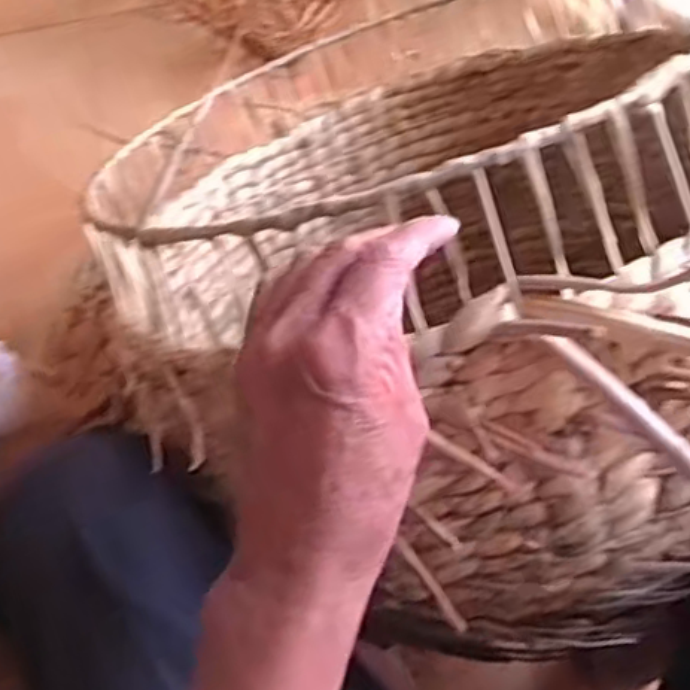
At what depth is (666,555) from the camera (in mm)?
484

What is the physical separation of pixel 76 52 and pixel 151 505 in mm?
807

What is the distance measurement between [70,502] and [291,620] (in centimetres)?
20.4

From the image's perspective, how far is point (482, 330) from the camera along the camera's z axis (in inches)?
16.34

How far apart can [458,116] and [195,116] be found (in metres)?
0.279

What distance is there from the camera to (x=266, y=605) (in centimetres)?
31.9

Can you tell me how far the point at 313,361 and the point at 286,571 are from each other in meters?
0.079

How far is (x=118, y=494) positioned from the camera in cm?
48.4

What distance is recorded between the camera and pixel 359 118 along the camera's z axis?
2.817 feet

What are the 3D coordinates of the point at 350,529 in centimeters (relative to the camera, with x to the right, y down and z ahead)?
(0.3, 6.8, 31.7)

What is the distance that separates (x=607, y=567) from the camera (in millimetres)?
480

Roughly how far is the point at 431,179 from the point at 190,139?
0.420 metres

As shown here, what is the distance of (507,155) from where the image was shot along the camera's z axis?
1.280 feet

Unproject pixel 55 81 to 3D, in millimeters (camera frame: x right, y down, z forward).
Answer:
(-377, -347, 1098)

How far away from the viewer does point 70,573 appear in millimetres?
467

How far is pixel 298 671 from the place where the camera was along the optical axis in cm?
31.5

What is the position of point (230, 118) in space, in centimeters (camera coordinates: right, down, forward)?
(-10.9, -21.8, 79.4)
